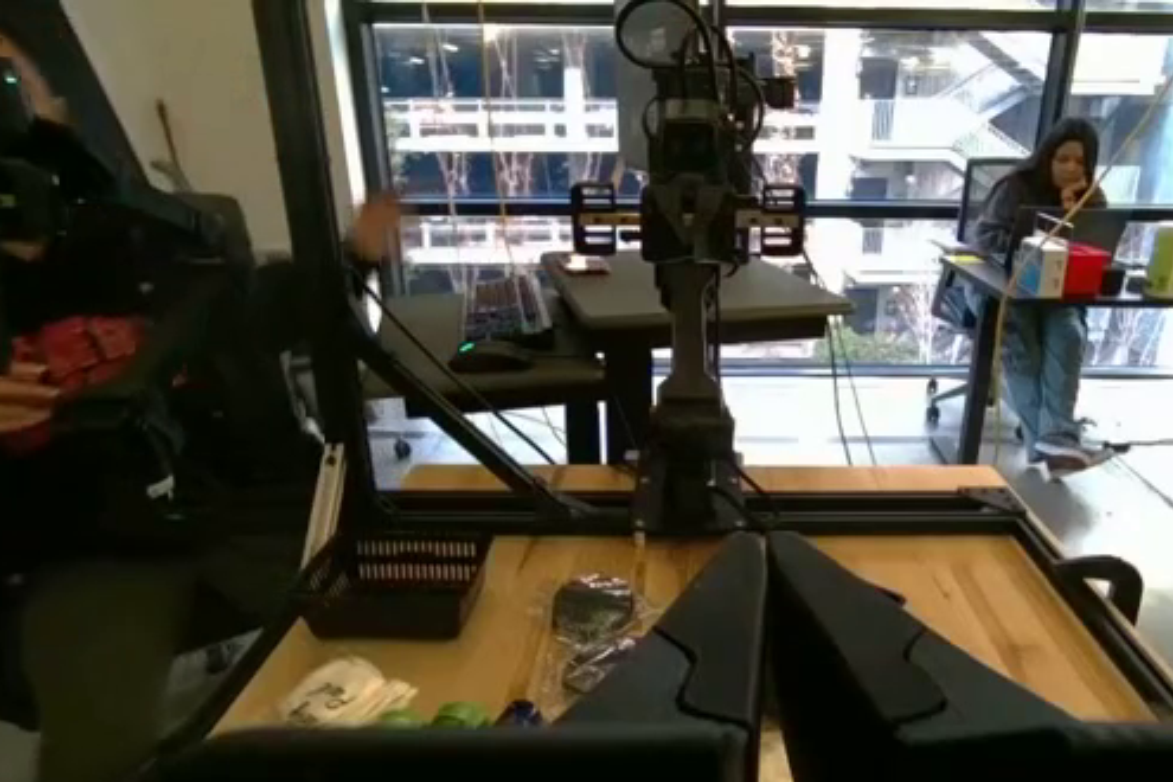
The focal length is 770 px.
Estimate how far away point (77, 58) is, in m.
2.52
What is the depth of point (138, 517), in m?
0.83
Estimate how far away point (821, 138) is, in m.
3.38
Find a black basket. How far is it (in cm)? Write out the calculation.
Location: (396, 605)
Edge pixels: (302, 582), (479, 588)
Apparent span = sqrt((479 - 302)^2 + (588 - 582)^2) = 177 px
True span: about 15.8 cm
Distance = focal length * true span / apparent span = 770 * 15.8 / 177 = 68.7 cm
